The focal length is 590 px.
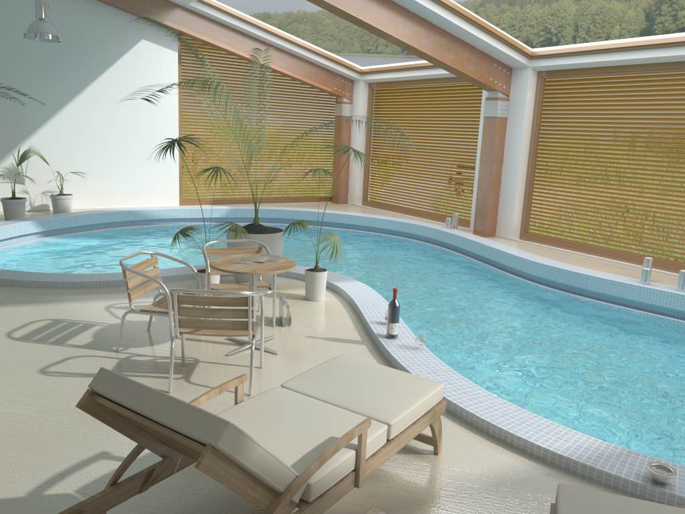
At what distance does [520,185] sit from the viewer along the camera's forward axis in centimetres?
1078

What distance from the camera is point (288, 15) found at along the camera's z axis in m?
19.4

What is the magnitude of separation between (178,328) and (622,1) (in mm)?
16355

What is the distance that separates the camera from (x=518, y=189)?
1077 centimetres

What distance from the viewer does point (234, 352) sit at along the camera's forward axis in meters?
4.76

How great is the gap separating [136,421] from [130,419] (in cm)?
16

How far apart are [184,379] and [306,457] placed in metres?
2.02

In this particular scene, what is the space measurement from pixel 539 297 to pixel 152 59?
9072 mm

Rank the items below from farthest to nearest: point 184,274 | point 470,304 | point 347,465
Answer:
point 470,304, point 184,274, point 347,465

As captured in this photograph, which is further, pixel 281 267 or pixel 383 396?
pixel 281 267

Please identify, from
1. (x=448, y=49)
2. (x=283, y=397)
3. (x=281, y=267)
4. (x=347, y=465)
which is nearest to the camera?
(x=347, y=465)

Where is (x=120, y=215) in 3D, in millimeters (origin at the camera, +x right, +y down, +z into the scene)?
(-4354, -818, 11614)

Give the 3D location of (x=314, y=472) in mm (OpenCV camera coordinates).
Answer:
(-107, 830, 2290)

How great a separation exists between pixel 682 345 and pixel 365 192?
9.51 metres

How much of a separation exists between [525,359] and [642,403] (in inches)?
43.7

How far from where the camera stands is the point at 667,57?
8.43 meters

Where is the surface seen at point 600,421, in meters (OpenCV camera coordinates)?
(1.95, 1.24, 4.47)

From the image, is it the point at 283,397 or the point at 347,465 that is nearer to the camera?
the point at 347,465

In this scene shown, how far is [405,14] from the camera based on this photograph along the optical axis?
910cm

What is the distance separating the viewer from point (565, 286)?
27.5 ft

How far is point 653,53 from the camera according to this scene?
27.9 ft

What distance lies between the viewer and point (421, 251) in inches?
425

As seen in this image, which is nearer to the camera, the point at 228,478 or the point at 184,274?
the point at 228,478
